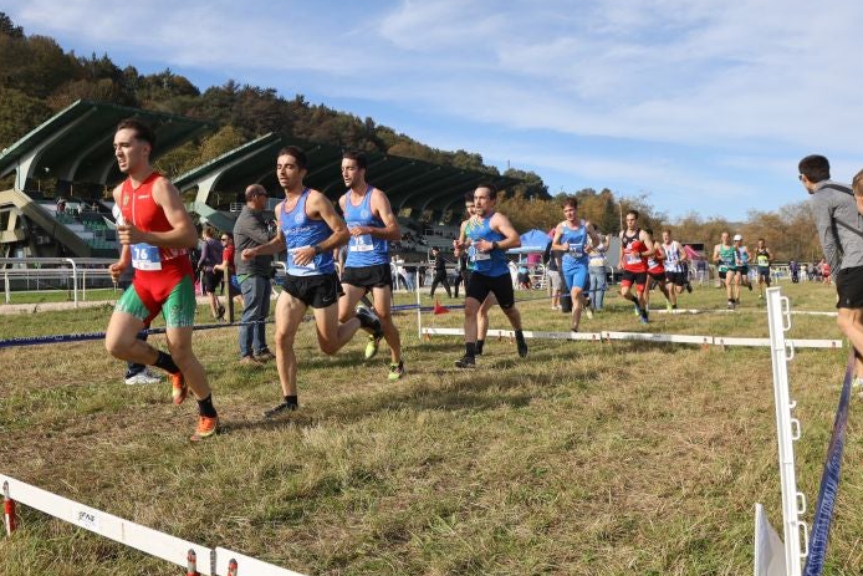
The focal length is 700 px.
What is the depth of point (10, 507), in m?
2.898
